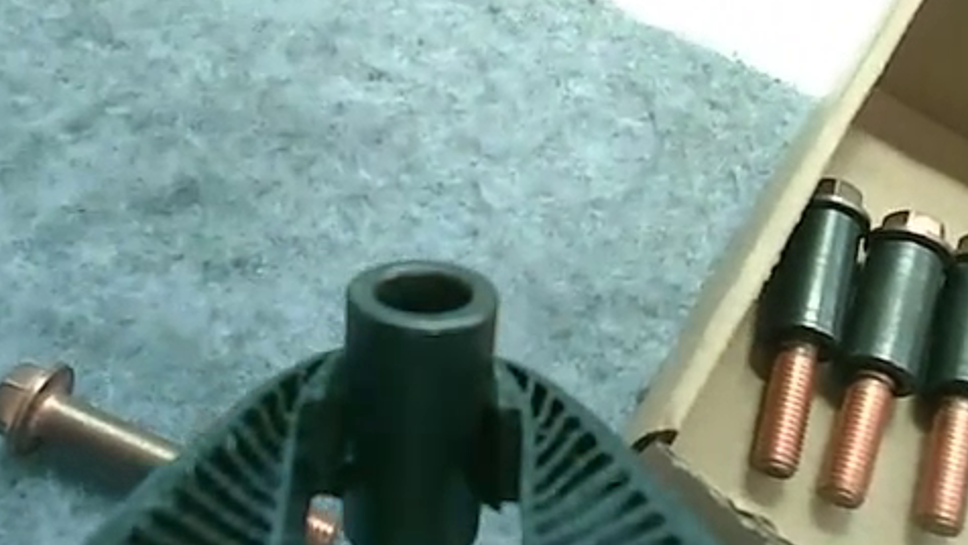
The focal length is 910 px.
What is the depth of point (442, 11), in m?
0.27
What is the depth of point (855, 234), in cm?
22.4
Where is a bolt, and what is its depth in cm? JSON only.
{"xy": [74, 421], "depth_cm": 18.7}
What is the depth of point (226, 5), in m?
0.26
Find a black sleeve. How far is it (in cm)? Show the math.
Pixel: (419, 409)
Edge pixels: (344, 414), (497, 414)
Size in pixels = 497 - 344 = 153 px
Real size ≈ 1.8 cm
Distance from the camera = focal length × real size / size in pixels = 910 × 1.8 / 153 = 10.7 cm
